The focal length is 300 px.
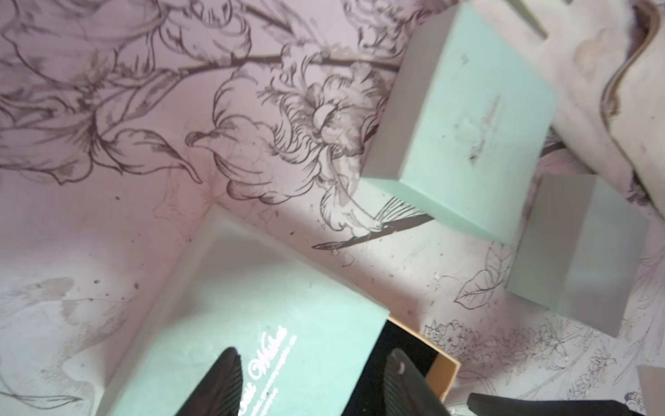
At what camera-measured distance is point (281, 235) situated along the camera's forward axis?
0.158 meters

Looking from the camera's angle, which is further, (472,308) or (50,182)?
(472,308)

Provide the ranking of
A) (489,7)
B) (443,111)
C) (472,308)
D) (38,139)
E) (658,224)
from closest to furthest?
(38,139), (443,111), (489,7), (472,308), (658,224)

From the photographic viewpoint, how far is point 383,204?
7.21 inches

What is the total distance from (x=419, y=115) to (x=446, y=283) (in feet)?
0.392

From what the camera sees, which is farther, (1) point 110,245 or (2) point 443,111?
(2) point 443,111

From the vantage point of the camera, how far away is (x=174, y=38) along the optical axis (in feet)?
0.413

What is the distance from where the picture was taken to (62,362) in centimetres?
12.1

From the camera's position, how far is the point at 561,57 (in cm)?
22.7

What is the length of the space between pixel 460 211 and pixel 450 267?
0.065 meters

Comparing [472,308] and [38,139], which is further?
[472,308]

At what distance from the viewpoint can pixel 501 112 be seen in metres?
0.168

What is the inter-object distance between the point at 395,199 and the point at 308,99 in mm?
77

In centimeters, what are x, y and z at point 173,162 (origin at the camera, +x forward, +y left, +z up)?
(13.1, 7.2, 1.9)

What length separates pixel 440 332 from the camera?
218 mm

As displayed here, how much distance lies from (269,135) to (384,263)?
10.0 cm

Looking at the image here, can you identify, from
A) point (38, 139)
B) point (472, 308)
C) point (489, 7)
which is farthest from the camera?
point (472, 308)

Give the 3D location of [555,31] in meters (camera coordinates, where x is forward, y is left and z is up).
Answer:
(0.219, -0.158, 0.118)

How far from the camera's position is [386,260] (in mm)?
190

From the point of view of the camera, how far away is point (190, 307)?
10.8 cm

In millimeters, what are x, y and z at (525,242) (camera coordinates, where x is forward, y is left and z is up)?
(239, -146, -24)

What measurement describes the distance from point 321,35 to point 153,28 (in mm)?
79

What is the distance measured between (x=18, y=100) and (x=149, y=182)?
5.3 cm
